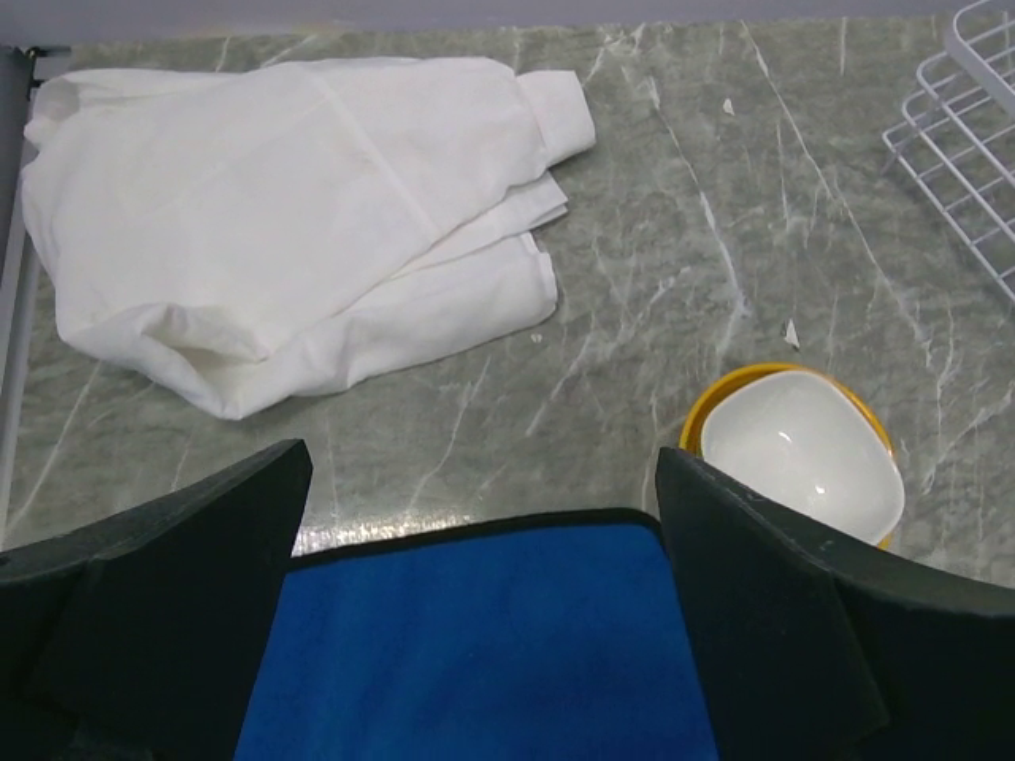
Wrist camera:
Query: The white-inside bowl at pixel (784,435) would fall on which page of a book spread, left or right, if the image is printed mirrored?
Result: left
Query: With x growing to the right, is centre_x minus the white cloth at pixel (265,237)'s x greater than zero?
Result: yes
